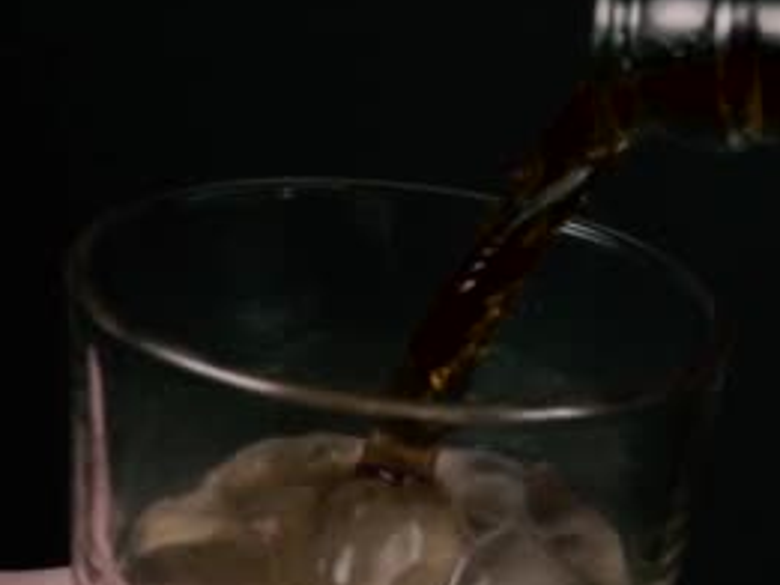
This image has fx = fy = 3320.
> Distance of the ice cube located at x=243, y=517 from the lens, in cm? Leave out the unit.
41.9
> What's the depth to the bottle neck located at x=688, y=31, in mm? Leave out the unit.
442
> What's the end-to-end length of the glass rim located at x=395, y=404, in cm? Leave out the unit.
8.2
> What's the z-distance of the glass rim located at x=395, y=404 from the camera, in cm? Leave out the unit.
38.4
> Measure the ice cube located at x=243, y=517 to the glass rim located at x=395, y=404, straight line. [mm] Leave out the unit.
44
